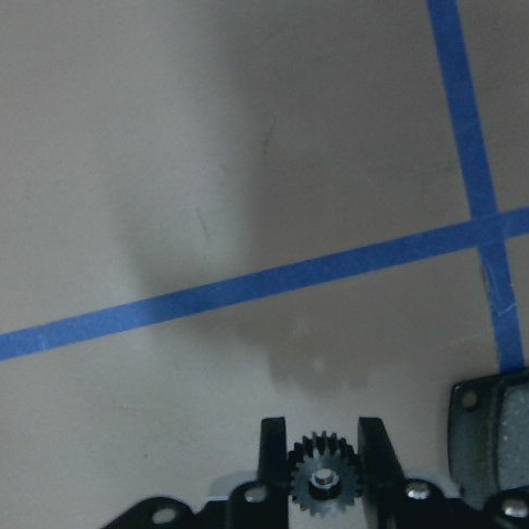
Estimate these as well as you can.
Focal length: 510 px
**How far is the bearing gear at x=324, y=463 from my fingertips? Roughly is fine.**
1 cm.

